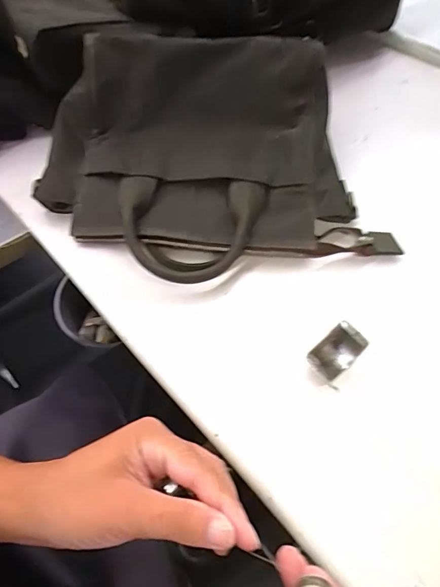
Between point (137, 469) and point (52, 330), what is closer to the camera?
point (137, 469)

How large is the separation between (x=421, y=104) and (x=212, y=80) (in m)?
0.33

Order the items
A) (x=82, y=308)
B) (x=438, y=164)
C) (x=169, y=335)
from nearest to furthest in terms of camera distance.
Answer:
(x=169, y=335), (x=438, y=164), (x=82, y=308)

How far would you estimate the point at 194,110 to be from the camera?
1.324 feet

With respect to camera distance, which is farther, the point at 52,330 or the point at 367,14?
the point at 52,330

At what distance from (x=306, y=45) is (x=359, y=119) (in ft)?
0.51

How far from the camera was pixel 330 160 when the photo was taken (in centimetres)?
39.1

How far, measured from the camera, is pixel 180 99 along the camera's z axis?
402mm

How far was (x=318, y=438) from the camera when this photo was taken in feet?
1.00

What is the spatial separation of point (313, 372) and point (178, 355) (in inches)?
4.46

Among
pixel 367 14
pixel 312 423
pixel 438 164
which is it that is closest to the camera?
pixel 312 423

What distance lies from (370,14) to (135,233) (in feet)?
1.72

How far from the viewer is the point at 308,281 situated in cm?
37.8

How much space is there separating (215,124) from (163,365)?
0.806ft

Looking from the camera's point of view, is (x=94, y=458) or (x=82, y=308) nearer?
(x=94, y=458)

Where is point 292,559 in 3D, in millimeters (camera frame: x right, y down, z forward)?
(42, 155, 233)

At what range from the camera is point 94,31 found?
406 mm

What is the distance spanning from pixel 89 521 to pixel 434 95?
65.2 cm

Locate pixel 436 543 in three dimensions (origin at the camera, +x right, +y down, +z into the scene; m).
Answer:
(0.146, 0.169, 0.270)

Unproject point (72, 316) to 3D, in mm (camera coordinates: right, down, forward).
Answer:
(-385, 59, 1042)

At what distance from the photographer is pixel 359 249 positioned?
38.4 centimetres

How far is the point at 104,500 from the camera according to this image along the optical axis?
227 millimetres

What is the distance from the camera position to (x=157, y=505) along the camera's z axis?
22.8cm
